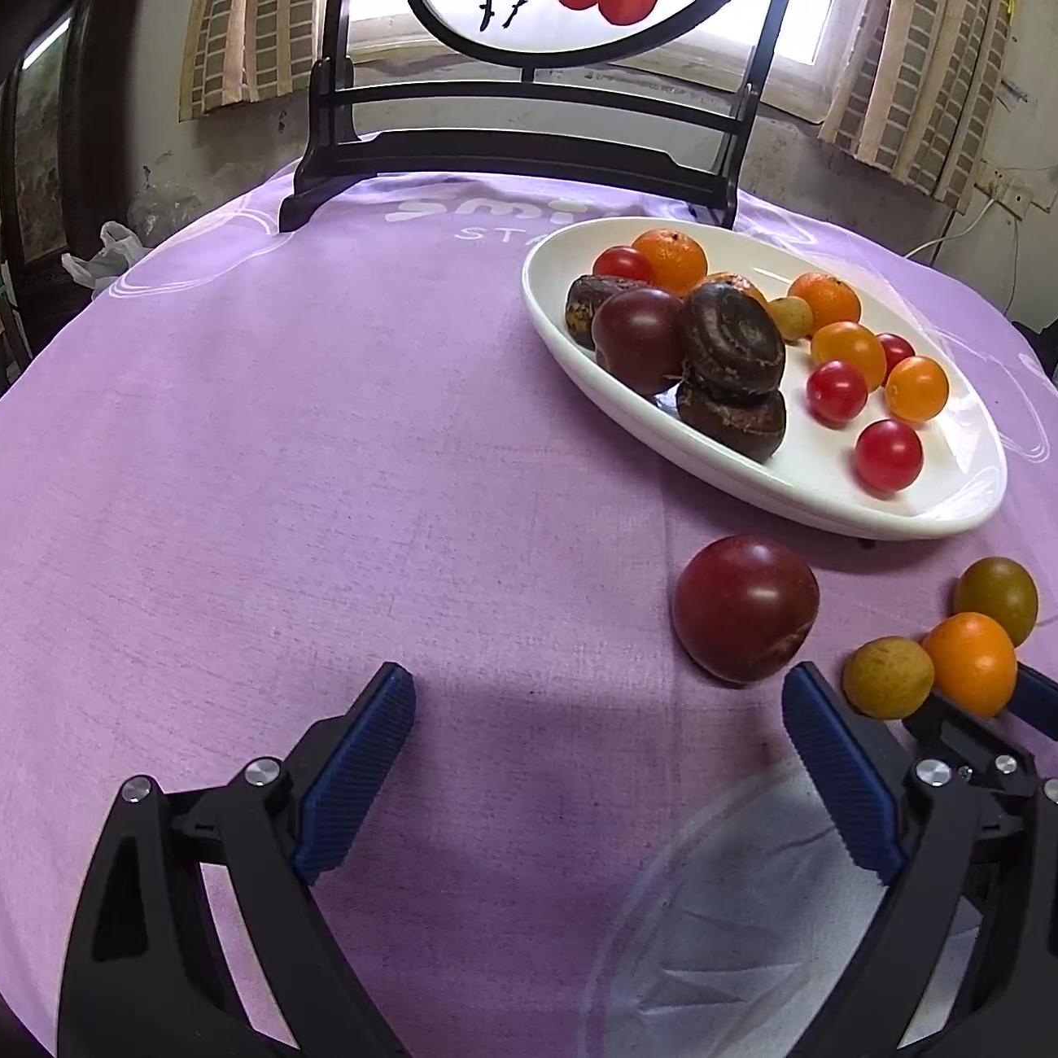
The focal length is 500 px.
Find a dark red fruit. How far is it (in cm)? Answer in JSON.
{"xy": [746, 601], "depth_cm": 12.0}
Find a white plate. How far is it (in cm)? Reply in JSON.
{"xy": [787, 494], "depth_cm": 13.3}
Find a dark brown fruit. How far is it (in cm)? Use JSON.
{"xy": [588, 291], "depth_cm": 19.2}
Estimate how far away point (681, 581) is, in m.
0.13
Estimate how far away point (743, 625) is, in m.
0.12
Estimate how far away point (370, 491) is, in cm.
15.2
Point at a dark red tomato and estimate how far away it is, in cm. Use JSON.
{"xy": [886, 456], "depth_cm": 17.1}
